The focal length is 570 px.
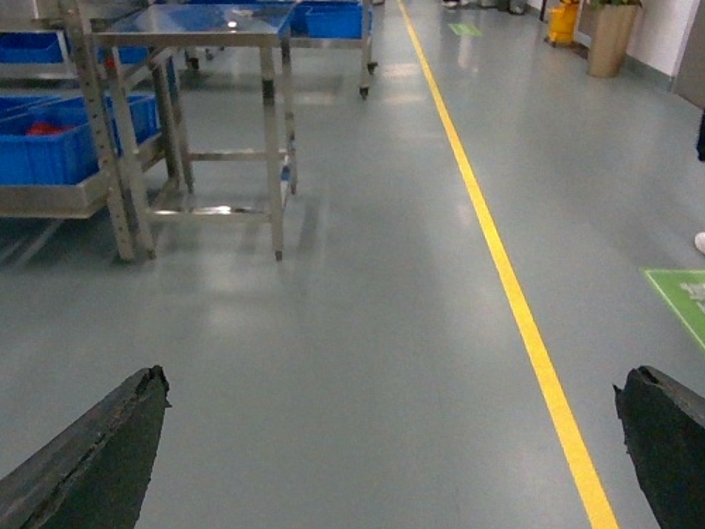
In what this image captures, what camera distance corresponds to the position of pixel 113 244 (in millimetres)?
2118

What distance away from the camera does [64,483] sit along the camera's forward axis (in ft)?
0.228

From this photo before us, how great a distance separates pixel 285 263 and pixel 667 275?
132.8 centimetres

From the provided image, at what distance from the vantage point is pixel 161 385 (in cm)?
9.8

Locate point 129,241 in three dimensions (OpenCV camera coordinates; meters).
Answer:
(-0.779, -0.078, 1.951)

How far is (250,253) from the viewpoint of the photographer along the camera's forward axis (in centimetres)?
207.3

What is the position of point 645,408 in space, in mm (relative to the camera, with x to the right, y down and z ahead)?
(48, 24, 95)

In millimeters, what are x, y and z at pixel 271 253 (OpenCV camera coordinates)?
(-299, -41, 2075)

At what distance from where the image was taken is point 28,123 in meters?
2.023

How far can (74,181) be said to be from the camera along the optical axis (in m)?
1.750

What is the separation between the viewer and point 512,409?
1.437 m

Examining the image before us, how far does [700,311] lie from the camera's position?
5.914 ft

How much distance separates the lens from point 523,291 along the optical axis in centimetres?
188.1
